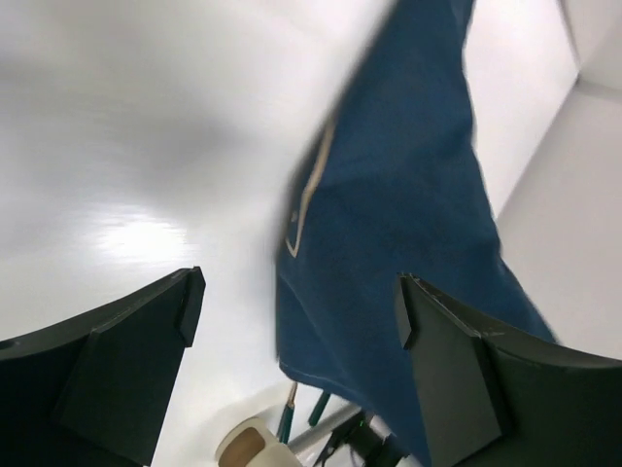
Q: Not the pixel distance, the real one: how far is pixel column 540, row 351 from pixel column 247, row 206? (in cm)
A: Close to 21.6 centimeters.
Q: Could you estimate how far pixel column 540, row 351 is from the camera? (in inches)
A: I'd estimate 2.9 inches.
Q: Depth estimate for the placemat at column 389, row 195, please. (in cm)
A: About 29.1 centimeters.
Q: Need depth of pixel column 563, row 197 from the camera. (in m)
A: 0.780 meters, roughly.
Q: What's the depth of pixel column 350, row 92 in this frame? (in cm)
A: 27.8 centimeters from the camera.
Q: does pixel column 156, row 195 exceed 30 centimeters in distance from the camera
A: No.
